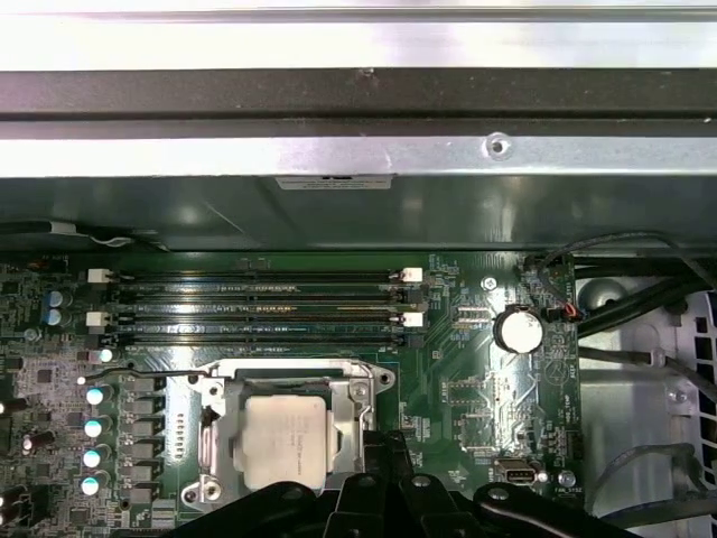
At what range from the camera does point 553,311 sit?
21.8cm

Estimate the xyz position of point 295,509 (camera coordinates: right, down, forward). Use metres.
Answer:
(-0.015, 0.055, 0.102)

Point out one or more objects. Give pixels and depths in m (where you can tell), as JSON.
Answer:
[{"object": "thin wire lever", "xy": [158, 371]}, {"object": "green board", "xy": [471, 392], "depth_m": 0.217}, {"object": "cover", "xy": [225, 438], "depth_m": 0.199}]

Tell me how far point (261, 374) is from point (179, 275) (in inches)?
2.53

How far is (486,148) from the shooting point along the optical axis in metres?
0.074

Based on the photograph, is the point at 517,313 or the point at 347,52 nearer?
the point at 517,313

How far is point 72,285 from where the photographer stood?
0.222 meters

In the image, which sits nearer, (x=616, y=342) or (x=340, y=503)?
(x=340, y=503)

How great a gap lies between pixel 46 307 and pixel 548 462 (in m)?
0.260

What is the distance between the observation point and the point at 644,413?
0.229m

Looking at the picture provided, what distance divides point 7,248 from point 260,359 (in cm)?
12.9

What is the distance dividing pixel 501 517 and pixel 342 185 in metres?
0.090

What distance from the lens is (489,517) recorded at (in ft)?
0.339

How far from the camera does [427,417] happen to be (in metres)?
0.216

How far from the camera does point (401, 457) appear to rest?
0.135 m

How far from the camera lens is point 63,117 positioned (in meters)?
0.075

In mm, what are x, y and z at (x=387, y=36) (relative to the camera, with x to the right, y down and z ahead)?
(16, -139, 257)
